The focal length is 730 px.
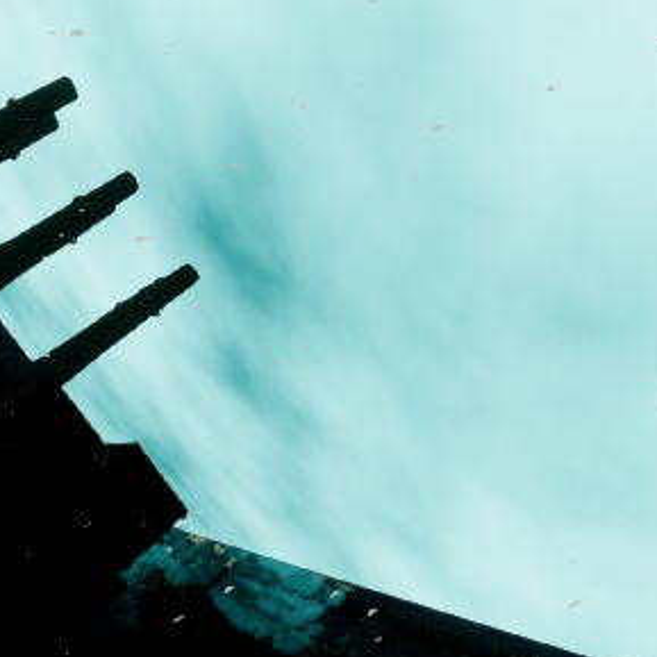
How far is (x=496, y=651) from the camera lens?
17.1 m

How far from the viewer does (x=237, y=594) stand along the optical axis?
88.0ft

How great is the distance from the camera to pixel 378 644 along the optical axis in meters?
19.7

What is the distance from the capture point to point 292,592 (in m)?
24.9

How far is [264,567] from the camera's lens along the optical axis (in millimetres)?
27223
